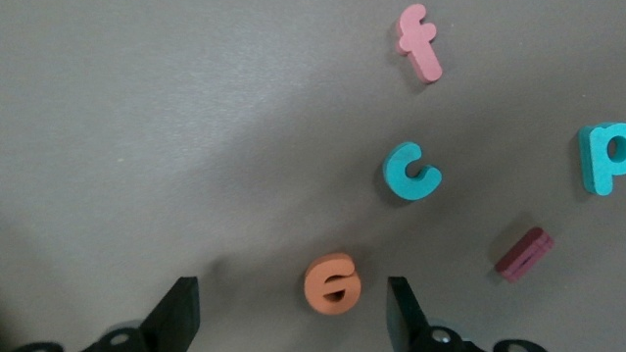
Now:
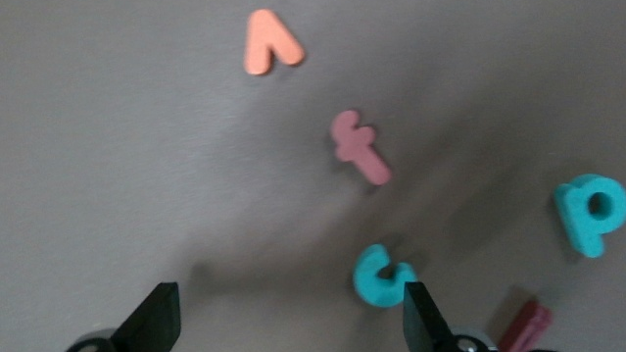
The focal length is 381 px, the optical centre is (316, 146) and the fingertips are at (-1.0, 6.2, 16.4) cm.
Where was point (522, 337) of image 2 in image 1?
[525, 254]
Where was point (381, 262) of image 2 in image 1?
[414, 154]
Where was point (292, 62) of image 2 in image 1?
out of view
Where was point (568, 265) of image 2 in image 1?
[577, 202]
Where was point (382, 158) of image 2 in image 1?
[438, 56]
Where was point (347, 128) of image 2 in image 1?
[412, 22]
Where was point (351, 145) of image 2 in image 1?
[412, 38]
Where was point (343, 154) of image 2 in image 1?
[403, 45]
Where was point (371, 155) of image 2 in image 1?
[429, 51]
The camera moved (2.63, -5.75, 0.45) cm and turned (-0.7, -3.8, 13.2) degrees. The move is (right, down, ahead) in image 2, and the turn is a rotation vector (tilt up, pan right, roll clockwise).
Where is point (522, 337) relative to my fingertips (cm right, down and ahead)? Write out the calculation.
In image 1: (525, 254)
Lens distortion: small
Without the rotation = (525, 254) rotated by (0.7, 3.8, -13.2) degrees = (578, 198)
Shift in y = 198 - 337 = -139 px
Pixels from centre = 198 - 146 = 52 px
Depth = (focal length * move down - pixels from centre * move ahead) / shift = (381 * (-5.75) - 52 * 0.45) / (-139) = (-2190.75 - 23.4) / (-139) = -2214.15 / (-139) = 15.9 cm
Right of the camera: about 8.7 cm
Down from the camera: about 8.1 cm
From the fingertips = (right, down, depth) - fingertips = (8.7, 8.1, 15.9) - (-1.0, 6.2, 16.4) = (9.7, 1.9, -0.5) cm
If I closed now, would that point be between the fingertips? no
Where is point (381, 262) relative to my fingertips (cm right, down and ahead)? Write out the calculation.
In image 1: (414, 154)
Lens distortion: small
Without the rotation = (414, 154) rotated by (0.7, 3.8, -13.2) degrees = (440, 124)
Shift in y = 124 - 262 = -138 px
Pixels from centre = 124 - 146 = -22 px
Depth = (focal length * move down - pixels from centre * move ahead) / shift = (381 * (-5.75) - (-22) * 0.45) / (-138) = (-2190.75 - (-9.9)) / (-138) = -2180.85 / (-138) = 15.8 cm
Right of the camera = (x - centre x) * depth / focal length = (381 - 316) * 15.8 / 381 = 2.7 cm
Down from the camera = (y - centre y) * depth / focal length = (262 - 146) * 15.8 / 381 = 4.8 cm
From the fingertips = (right, down, depth) - fingertips = (2.7, 4.8, 15.8) - (-1.0, 6.2, 16.4) = (3.7, -1.4, -0.6) cm
If I closed now, would that point be between the fingertips? maybe
